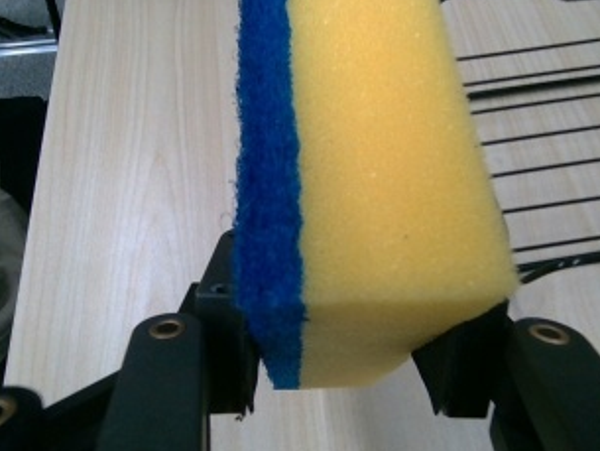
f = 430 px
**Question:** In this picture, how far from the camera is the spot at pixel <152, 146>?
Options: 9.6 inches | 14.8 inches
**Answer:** 9.6 inches

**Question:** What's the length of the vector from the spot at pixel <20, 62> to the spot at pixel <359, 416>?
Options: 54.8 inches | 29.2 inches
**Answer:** 54.8 inches

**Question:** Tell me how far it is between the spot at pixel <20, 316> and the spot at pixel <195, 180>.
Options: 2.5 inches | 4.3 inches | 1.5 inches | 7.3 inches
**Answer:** 4.3 inches

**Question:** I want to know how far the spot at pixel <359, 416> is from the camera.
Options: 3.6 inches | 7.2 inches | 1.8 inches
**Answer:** 7.2 inches

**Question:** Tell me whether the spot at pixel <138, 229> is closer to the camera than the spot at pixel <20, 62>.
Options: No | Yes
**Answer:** Yes

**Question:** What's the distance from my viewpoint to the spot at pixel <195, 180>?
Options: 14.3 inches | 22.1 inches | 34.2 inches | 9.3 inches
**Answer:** 9.3 inches

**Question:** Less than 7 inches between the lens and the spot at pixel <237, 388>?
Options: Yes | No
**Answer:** Yes

